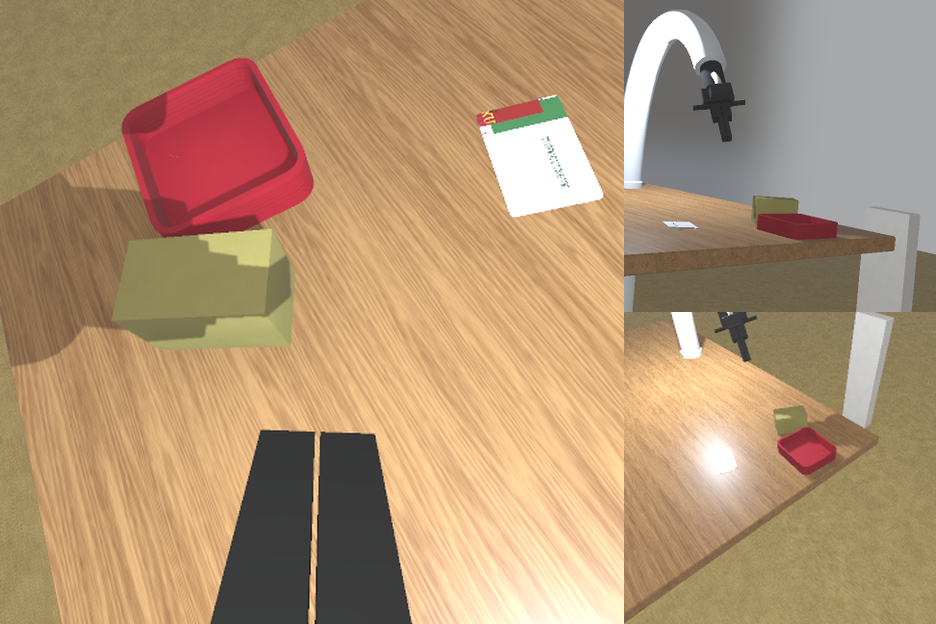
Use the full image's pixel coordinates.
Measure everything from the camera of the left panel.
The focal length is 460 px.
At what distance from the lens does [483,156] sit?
0.30 m

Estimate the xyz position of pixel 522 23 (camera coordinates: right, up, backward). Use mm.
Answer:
(155, 213, -339)

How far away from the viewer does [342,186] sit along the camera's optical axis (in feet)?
1.04

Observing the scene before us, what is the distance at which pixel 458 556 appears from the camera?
0.22 m

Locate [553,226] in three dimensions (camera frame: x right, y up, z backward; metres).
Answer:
(0.144, 0.051, -0.273)

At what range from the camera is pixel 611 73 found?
1.002 ft

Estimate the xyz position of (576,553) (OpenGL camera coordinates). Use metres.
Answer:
(0.121, -0.111, -0.210)

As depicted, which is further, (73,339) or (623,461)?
(73,339)

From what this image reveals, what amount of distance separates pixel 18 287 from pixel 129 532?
0.20 meters

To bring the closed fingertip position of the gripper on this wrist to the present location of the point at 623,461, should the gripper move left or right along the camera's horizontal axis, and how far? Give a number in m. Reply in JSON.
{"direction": "right", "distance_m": 0.149}

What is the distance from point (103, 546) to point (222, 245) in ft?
0.59

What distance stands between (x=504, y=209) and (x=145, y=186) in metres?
0.24

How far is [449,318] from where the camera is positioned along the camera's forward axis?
0.870 feet

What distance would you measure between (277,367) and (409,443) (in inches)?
3.43

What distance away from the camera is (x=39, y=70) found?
182.7cm

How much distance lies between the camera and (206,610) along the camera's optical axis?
0.767 ft

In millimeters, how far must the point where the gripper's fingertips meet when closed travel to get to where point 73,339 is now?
281

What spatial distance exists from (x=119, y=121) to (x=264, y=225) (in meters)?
1.57

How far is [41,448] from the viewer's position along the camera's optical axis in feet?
0.95

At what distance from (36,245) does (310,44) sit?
271mm

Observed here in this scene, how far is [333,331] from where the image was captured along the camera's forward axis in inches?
10.90
